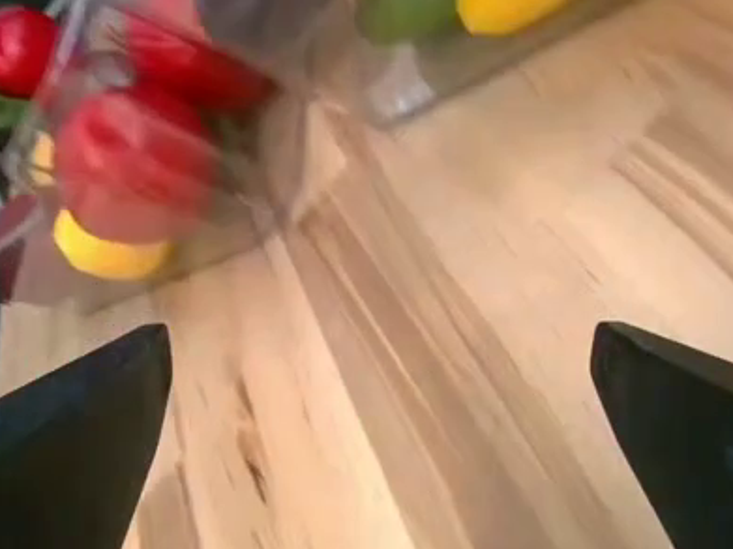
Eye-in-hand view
Whether the red tomato near [10, 38] is to the gripper's right. no
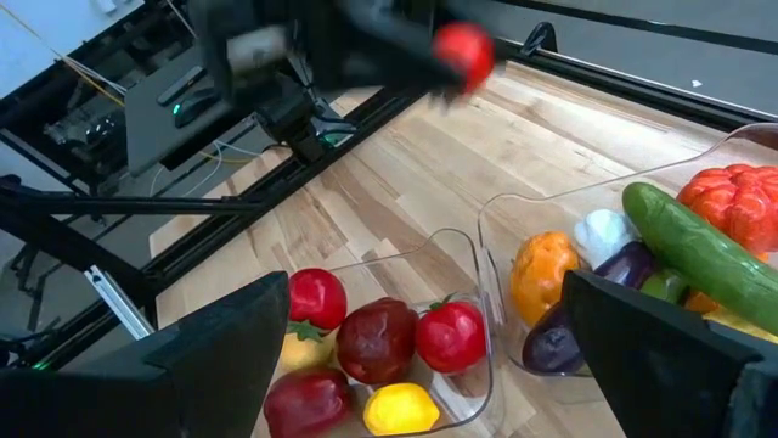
Whether the green cucumber near [693, 248] is to the gripper's right. yes
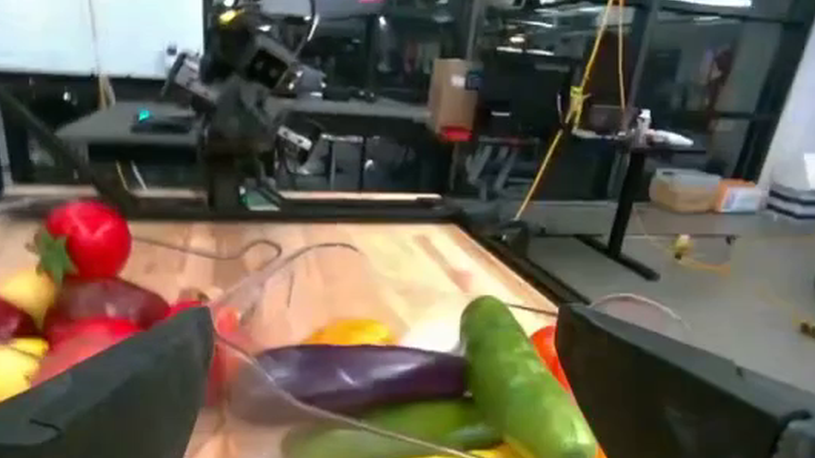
Whether the green cucumber near [523, 400] is to the gripper's right. yes
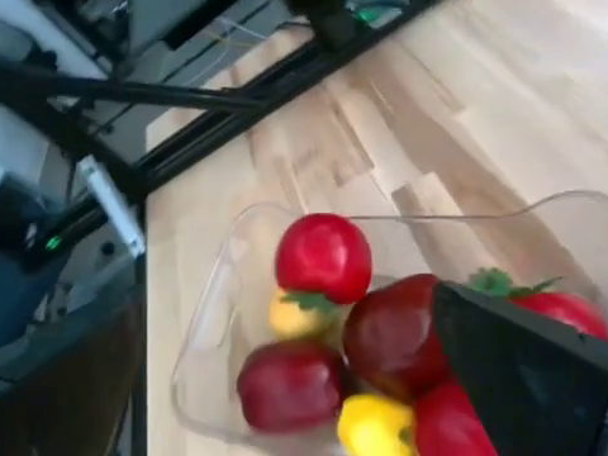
Whether the red tomato near [323, 266] is to the gripper's right. yes
